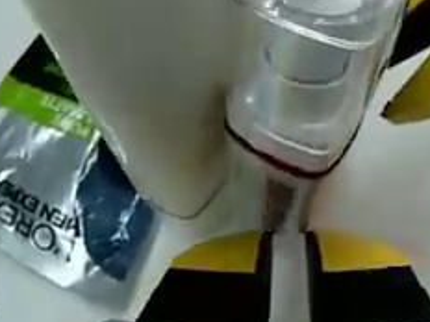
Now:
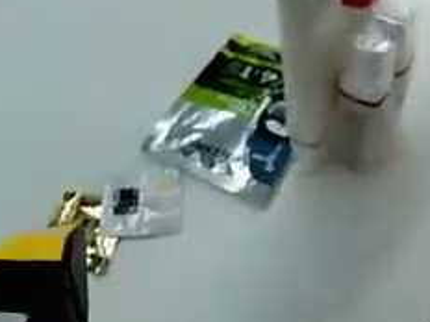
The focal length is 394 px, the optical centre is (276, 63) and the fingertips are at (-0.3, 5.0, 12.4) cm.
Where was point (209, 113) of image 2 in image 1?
[27, 129]
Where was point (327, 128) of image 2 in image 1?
[208, 188]
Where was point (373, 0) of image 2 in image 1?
out of view
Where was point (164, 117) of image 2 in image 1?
out of view
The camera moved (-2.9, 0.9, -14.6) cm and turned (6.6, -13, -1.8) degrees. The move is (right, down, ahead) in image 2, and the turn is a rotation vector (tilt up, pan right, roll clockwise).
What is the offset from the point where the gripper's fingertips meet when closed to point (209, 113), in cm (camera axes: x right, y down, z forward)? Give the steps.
In image 1: (27, 129)
Lens distortion: too large to triangulate
Estimated depth: about 33.1 cm
Right of the camera = (x - centre x) * depth / focal length = (209 - 276) * 33.1 / 394 = -5.6 cm
Down from the camera = (y - centre y) * depth / focal length = (113 - 63) * 33.1 / 394 = 4.2 cm
Offset = (right, down, depth) - fingertips = (-5.6, 4.2, 33.1) - (-0.3, 5.0, 12.4) = (-5.3, -0.8, 20.7) cm
Between the fingers? no
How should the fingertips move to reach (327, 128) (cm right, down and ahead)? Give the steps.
In image 1: (208, 188)
Lens distortion: small
Corrected for the turn = (208, 188) rotated by (-6.6, 13, 1.8) degrees = (292, 237)
Disparity in y = 237 - 128 = 109 px
Pixels from centre = 237 - 63 = 174 px
Depth = (focal length * move down - pixels from centre * move ahead) / disparity = (394 * 0.9 - 174 * (-14.6)) / 109 = (354.6 - (-2540.4)) / 109 = 2895 / 109 = 26.6 cm
Right of the camera = (x - centre x) * depth / focal length = (327 - 276) * 26.6 / 394 = 3.4 cm
Down from the camera = (y - centre y) * depth / focal length = (128 - 63) * 26.6 / 394 = 4.4 cm
Offset = (right, down, depth) - fingertips = (3.4, 4.4, 26.6) - (-0.3, 5.0, 12.4) = (3.7, -0.6, 14.2) cm
Between the fingers? no
